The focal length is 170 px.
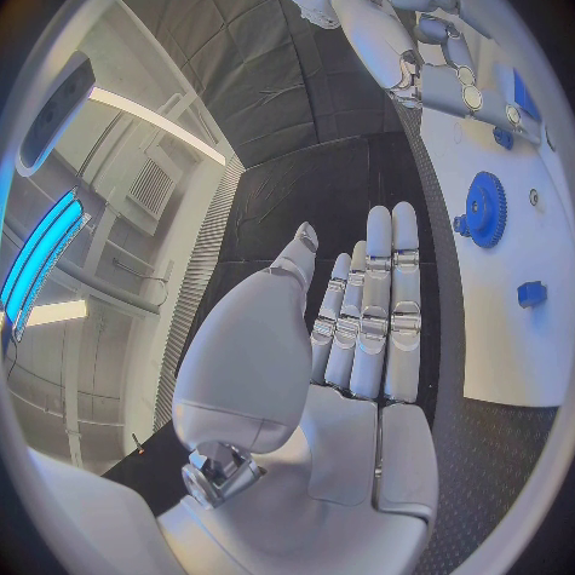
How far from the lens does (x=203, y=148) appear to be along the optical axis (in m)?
1.458

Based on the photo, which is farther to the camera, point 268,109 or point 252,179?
point 252,179

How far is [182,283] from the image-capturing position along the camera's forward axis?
1569 millimetres

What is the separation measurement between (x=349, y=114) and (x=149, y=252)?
2.753 metres

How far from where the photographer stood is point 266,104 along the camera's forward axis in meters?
0.841

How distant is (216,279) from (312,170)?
97.3 cm

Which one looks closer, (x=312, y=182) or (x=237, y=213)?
(x=312, y=182)

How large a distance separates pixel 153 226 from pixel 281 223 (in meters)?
2.163

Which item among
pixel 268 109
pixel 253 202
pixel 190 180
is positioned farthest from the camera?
pixel 190 180

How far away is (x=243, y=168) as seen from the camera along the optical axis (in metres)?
1.454

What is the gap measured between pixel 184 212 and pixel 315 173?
191.5cm

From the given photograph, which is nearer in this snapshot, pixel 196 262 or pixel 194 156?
pixel 196 262

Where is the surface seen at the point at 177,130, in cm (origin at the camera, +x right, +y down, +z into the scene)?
(-114.3, -130.1, 117.3)

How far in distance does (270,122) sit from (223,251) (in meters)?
0.872

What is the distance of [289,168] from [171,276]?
1.714 meters

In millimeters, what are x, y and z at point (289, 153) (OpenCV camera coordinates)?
(17, -855, 1139)

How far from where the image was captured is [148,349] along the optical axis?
4.956 feet

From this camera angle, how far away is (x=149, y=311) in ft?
5.337

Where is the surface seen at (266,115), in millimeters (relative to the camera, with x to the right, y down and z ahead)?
(-147, -966, 908)

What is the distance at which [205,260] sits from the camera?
143.9 centimetres

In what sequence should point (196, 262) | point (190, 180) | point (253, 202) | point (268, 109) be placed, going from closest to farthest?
point (268, 109), point (253, 202), point (196, 262), point (190, 180)

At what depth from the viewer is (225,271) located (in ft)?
3.910

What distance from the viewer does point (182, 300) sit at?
4.998ft
